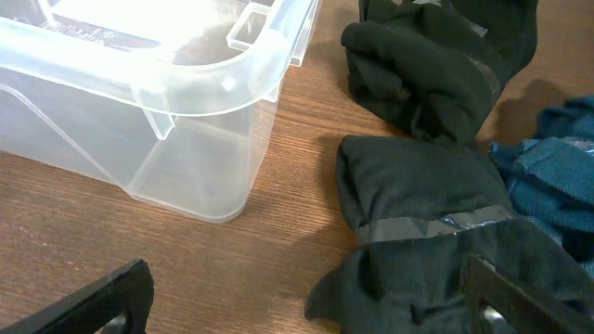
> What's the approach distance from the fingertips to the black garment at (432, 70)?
15.4 centimetres
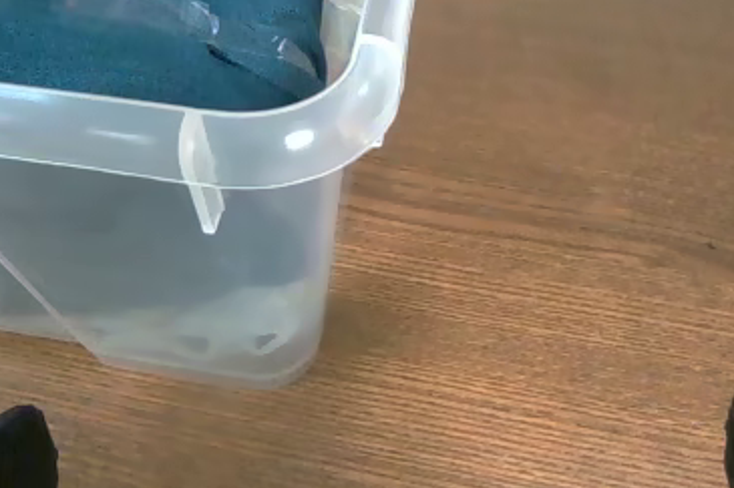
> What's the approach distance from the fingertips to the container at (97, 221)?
6.6 centimetres
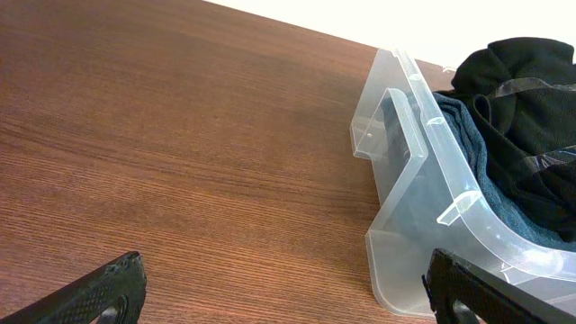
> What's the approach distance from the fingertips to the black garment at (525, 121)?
15.3 centimetres
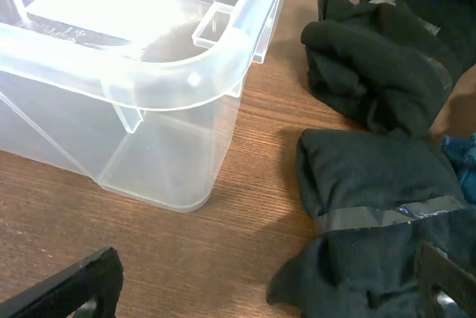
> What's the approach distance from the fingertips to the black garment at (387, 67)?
15.4 centimetres
